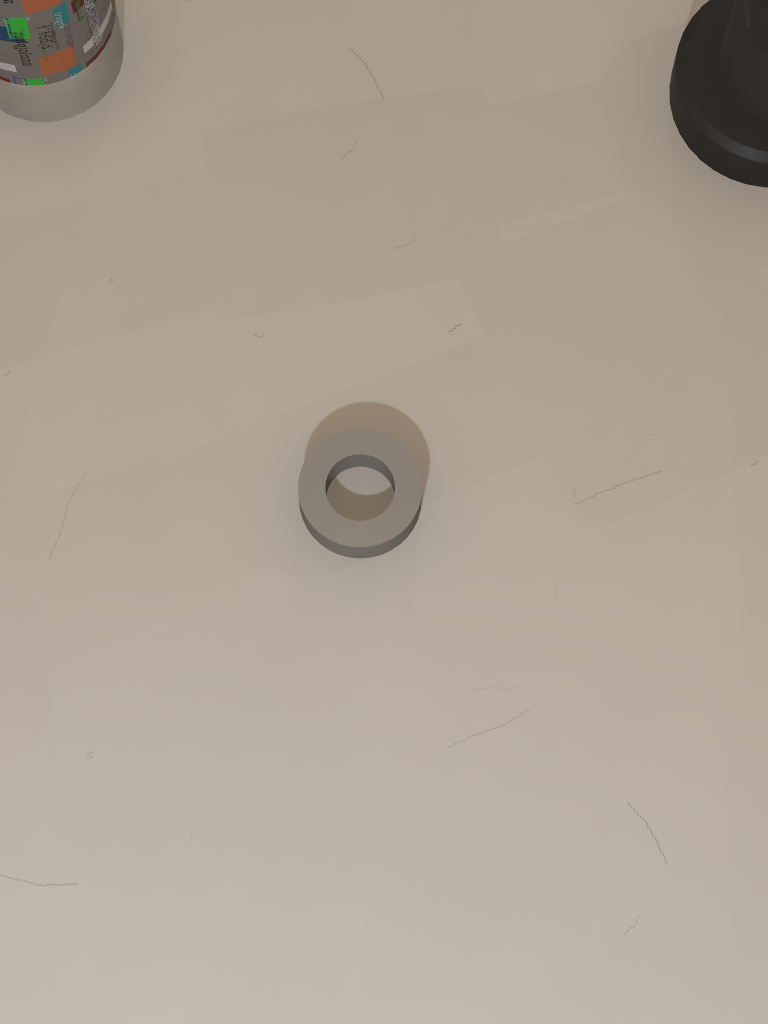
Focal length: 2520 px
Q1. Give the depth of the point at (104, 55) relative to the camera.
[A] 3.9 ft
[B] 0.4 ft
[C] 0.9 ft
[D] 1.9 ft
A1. [A] 3.9 ft

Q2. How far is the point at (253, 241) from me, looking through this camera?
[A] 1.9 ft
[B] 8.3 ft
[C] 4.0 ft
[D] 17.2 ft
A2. [C] 4.0 ft

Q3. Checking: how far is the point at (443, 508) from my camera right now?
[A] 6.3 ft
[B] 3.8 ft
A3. [B] 3.8 ft

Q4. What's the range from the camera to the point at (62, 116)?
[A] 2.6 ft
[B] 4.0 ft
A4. [B] 4.0 ft

